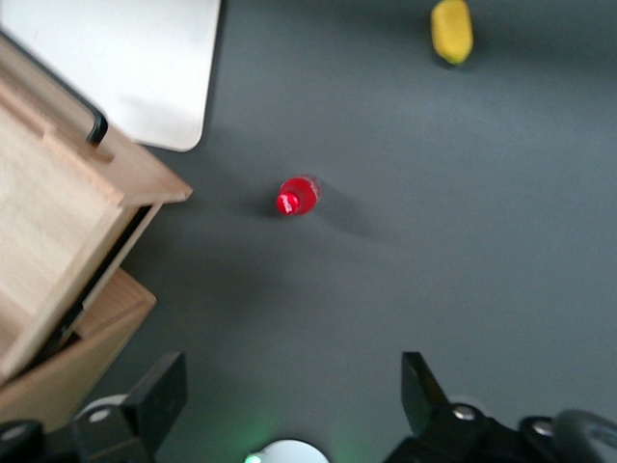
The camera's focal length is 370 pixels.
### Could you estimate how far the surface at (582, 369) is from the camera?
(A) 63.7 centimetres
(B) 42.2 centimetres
(A)

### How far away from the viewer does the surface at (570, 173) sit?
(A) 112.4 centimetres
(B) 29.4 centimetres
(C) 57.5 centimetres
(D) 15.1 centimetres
(C)

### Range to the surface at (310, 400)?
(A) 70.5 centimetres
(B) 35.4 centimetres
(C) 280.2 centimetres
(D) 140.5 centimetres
(A)

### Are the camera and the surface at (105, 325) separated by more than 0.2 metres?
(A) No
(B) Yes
(B)

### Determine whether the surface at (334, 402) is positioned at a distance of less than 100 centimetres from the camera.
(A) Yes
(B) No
(A)

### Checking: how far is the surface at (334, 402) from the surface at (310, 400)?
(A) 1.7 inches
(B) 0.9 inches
(A)

